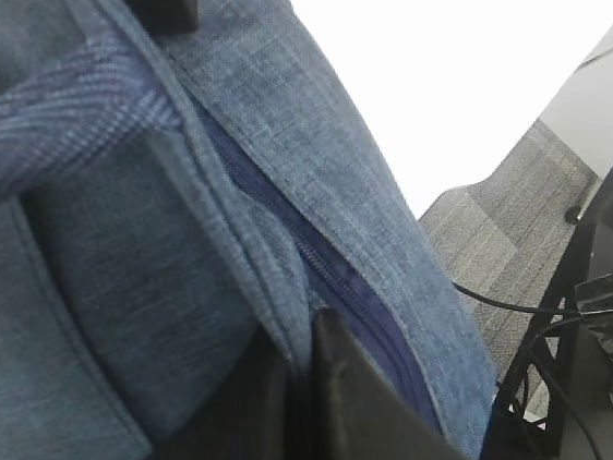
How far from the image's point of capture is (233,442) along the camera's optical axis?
0.233 feet

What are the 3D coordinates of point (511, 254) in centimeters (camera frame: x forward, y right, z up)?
(141.0, 52.7, -6.2)

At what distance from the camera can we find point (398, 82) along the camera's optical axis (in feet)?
1.558

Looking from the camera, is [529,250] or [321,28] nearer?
[321,28]

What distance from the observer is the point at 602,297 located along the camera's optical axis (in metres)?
0.521

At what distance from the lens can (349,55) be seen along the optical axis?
0.460 m

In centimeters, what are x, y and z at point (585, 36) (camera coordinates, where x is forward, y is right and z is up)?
(57.8, 29.7, 20.7)

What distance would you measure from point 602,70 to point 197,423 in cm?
152.1

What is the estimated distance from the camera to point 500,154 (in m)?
0.507

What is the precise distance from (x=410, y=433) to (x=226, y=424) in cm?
2.5

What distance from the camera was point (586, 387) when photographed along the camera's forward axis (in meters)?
0.531

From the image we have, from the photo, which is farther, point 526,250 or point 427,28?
point 526,250

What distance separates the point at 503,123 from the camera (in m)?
0.513

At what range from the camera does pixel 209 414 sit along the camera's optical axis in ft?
0.257

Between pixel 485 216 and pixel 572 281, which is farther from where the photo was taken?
pixel 485 216

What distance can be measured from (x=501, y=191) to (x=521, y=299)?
0.284m

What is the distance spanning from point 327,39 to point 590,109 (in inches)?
49.06

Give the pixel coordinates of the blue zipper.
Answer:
[313, 259]
